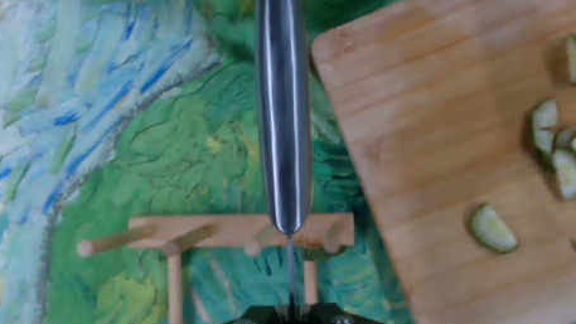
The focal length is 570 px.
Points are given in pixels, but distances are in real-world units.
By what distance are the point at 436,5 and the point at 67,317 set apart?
33.9 centimetres

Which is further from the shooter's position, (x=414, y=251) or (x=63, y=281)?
(x=63, y=281)

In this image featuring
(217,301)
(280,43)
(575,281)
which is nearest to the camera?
(280,43)

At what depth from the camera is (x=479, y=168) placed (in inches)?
14.79

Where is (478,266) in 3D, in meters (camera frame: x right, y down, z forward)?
(0.126, 0.069, 0.374)

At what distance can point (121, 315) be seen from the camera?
41.1 cm

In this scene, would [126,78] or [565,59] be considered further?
[126,78]

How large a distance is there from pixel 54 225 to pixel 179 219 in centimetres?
9.7

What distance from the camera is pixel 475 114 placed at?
14.83 inches

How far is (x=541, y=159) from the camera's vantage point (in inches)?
14.62

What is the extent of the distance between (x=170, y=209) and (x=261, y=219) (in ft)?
0.228

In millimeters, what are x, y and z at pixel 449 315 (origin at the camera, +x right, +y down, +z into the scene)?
(107, 102, 374)

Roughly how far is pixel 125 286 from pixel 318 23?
232 mm

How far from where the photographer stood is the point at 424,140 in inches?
14.94

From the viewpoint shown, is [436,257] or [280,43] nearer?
[280,43]

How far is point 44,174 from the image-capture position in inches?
16.49

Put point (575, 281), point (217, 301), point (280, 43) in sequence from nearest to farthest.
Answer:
point (280, 43)
point (575, 281)
point (217, 301)

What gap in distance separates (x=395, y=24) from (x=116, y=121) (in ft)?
0.683

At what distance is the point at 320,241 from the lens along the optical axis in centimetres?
38.1

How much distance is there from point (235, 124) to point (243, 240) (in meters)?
0.083

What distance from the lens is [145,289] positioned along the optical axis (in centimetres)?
41.0

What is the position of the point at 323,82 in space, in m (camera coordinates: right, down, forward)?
(0.024, -0.054, 0.387)

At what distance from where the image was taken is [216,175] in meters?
0.407
